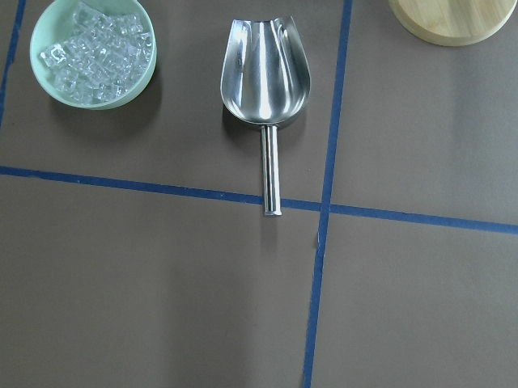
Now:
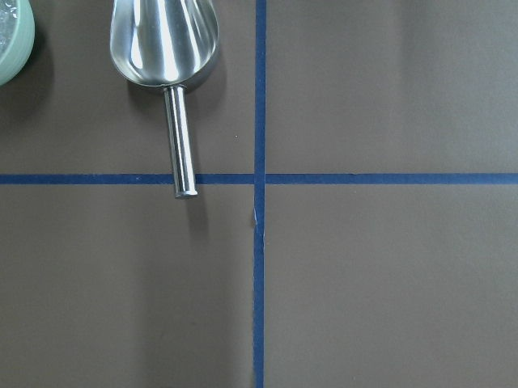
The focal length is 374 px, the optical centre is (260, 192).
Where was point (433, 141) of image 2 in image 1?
[474, 193]
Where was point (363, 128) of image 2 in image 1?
[416, 175]
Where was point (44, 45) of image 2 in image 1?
[157, 75]
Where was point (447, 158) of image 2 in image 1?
[485, 208]
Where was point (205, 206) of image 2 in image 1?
[276, 225]
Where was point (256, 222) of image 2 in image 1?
[319, 244]
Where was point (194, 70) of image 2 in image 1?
[288, 114]
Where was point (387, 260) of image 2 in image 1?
[427, 289]
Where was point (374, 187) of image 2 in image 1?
[421, 226]
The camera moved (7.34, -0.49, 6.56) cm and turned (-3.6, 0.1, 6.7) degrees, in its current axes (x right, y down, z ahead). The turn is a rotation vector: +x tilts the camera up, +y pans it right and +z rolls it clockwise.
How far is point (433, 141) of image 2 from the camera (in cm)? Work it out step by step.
In image 1: (474, 193)
Lens distortion: small
With the camera's turn undone = (474, 193) rotated by (3.6, -0.1, -6.7) degrees = (471, 144)
Disparity in x = 471 - 433 = 38 px
Pixels from centre = 471 - 260 = 211 px
Depth = (focal length * move right - pixels from centre * move ahead) / disparity = (374 * 7.34 - 211 * 6.56) / 38 = (2745.16 - 1384.16) / 38 = 1361 / 38 = 35.8 cm
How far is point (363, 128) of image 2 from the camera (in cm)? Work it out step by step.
In image 1: (416, 175)
Lens distortion: small
With the camera's turn undone = (416, 175) rotated by (3.6, -0.1, -6.7) degrees = (412, 133)
Disparity in x = 412 - 363 = 49 px
Pixels from centre = 412 - 260 = 152 px
Depth = (focal length * move right - pixels from centre * move ahead) / disparity = (374 * 7.34 - 152 * 6.56) / 49 = (2745.16 - 997.12) / 49 = 1748.04 / 49 = 35.7 cm
